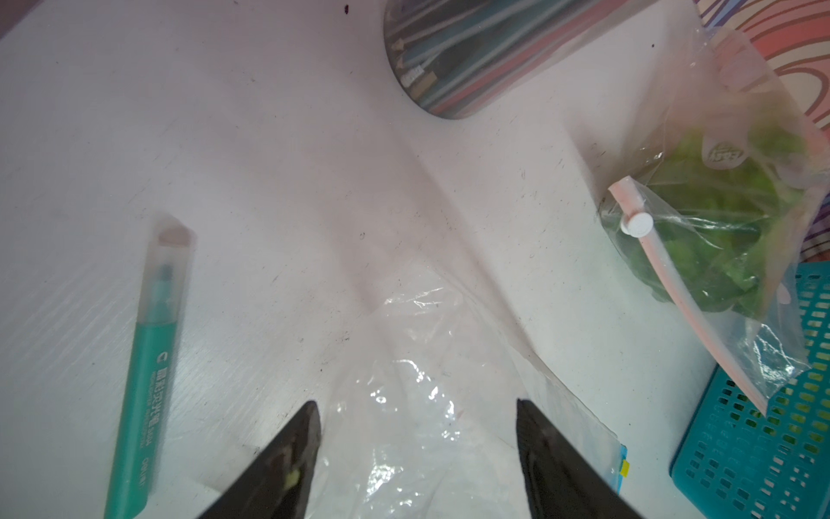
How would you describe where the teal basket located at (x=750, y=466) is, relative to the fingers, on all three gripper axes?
right by 12.8 in, down by 8.3 in, forward by 4.0 in
